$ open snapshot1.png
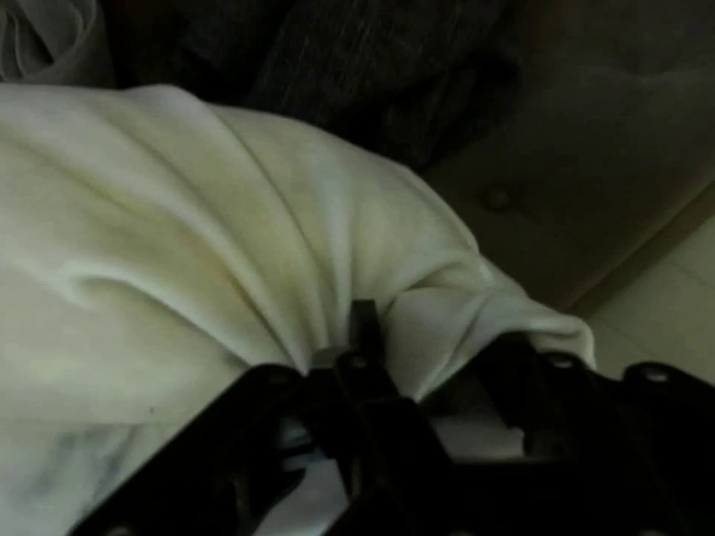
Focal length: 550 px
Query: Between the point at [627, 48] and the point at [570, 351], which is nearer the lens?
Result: The point at [570, 351]
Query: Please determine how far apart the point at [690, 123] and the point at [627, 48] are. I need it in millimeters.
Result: Approx. 79 mm
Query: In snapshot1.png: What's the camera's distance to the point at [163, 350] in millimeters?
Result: Approx. 149 mm
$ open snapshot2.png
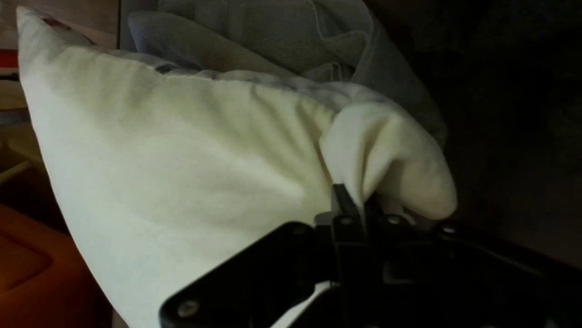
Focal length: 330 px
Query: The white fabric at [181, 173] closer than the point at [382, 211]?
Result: No
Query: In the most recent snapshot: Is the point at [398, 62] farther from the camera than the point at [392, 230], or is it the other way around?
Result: The point at [398, 62]
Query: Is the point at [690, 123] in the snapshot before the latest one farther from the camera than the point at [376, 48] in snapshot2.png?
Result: Yes
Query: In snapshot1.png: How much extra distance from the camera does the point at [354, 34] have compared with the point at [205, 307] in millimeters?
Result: Approx. 217 mm
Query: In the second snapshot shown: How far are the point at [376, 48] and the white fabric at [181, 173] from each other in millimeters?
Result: Approx. 216 mm
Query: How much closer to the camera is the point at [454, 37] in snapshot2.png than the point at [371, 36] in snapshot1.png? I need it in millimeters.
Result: 104 mm
